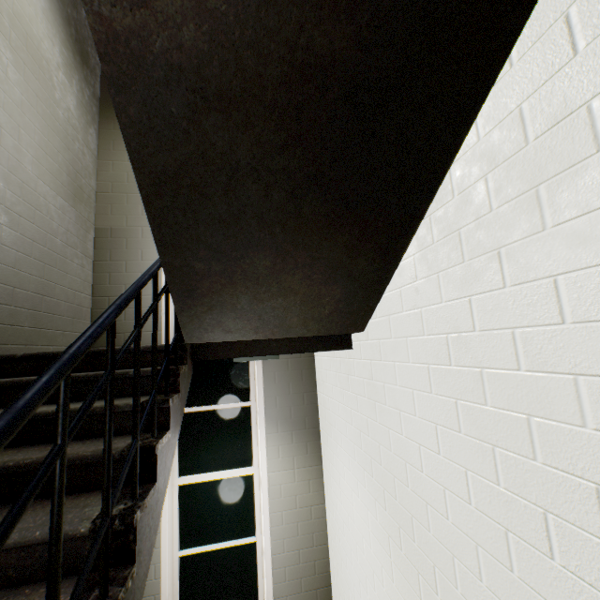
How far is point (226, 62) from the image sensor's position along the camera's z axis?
106cm

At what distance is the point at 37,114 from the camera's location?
9.94ft

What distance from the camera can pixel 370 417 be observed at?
2580mm

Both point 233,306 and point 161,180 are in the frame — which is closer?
point 161,180

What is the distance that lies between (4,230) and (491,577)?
4.03 m

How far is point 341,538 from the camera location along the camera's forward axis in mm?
3496

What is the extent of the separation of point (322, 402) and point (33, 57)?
4.98m

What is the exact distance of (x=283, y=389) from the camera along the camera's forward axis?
4.30 meters

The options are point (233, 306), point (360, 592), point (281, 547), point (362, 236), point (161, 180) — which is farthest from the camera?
point (281, 547)

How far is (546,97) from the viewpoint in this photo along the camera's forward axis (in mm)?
1046

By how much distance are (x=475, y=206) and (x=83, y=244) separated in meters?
4.38

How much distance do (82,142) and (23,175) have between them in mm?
1435

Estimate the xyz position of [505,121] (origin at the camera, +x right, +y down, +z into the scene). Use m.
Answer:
(0.83, -0.72, 1.20)

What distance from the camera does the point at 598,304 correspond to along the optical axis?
36.0 inches

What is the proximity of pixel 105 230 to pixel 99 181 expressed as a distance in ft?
2.42

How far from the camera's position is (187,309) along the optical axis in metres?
2.06

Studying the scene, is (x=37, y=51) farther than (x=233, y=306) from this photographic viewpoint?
Yes

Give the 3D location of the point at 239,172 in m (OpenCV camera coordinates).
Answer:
(-0.28, -0.58, 1.38)

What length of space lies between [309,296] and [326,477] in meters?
3.08

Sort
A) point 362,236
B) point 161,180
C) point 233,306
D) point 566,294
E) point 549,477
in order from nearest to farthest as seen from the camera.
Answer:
point 566,294 → point 549,477 → point 161,180 → point 362,236 → point 233,306

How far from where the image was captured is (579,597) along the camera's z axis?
997mm

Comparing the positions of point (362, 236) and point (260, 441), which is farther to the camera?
point (260, 441)

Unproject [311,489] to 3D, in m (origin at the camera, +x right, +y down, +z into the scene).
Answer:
(0.16, 2.63, 4.15)
